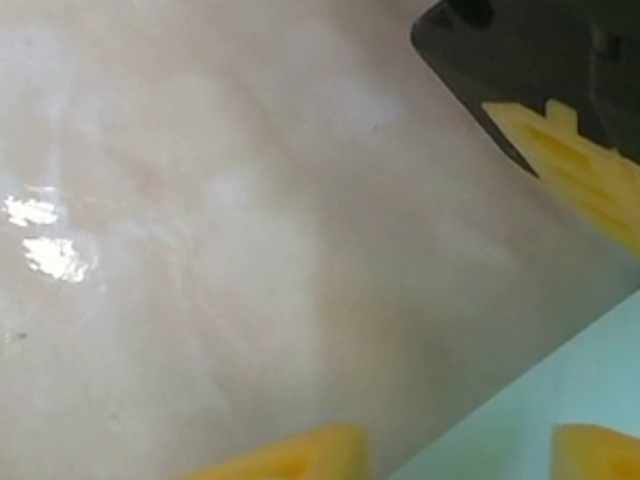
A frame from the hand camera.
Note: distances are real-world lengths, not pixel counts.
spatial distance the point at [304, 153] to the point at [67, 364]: 4 cm
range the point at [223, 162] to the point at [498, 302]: 5 cm
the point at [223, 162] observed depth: 13 cm
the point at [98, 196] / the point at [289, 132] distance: 3 cm
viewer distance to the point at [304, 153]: 13 cm
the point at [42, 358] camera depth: 12 cm
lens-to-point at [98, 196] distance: 13 cm
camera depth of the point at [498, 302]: 14 cm
